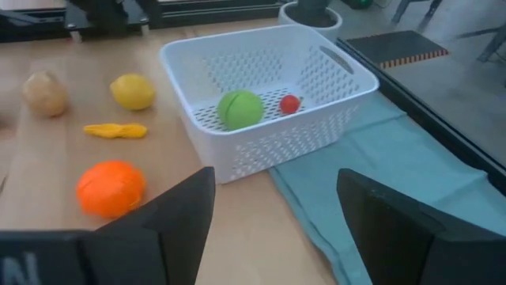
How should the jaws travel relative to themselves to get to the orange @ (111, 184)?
The orange @ (111, 184) is 12.8 cm left, 5.4 cm down and 9.0 cm forward.
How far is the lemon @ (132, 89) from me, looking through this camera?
29.9 cm.
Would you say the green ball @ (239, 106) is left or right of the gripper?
That's left.
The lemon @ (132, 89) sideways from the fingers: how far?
Close to 15.1 cm left.
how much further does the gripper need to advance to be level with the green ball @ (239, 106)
Around 18.5 cm forward.
